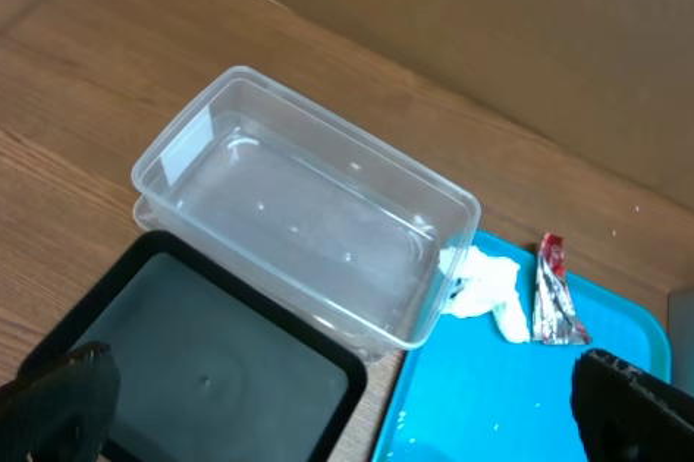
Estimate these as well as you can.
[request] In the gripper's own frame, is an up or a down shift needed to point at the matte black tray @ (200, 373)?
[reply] down
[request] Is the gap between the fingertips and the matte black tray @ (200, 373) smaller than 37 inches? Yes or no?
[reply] yes
